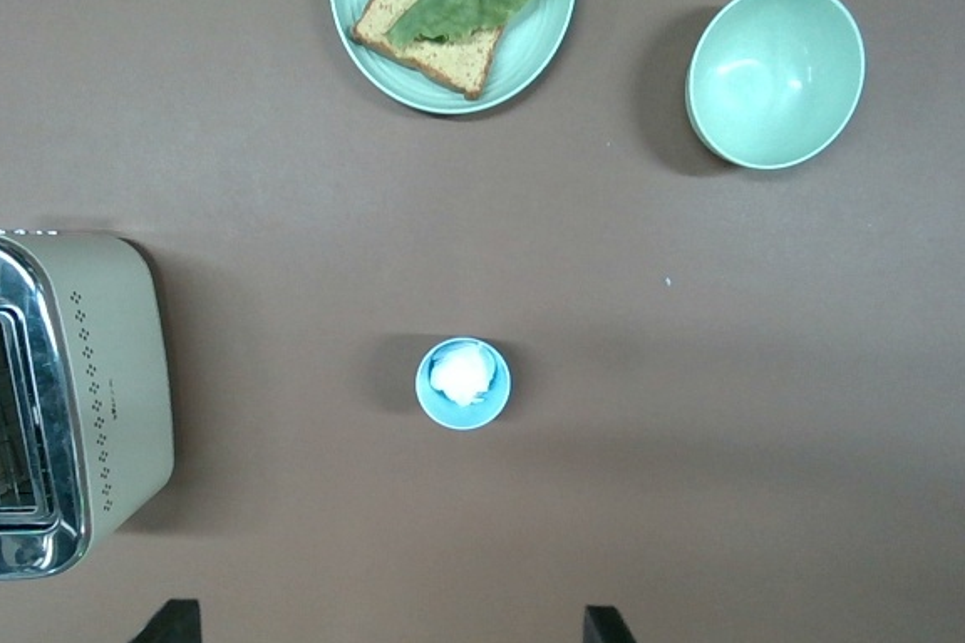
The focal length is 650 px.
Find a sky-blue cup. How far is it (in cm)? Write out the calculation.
Location: (459, 417)
Edges: (416, 383), (510, 383)
Span in the image = 510 − 416 = 94 px
Physical span ≈ 8.4 cm
Distance from the camera = focal length × physical span / span in the image = 650 × 8.4 / 94 = 58.1 cm
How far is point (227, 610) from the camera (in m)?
0.678
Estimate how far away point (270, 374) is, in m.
0.619
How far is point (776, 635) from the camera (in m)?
0.671
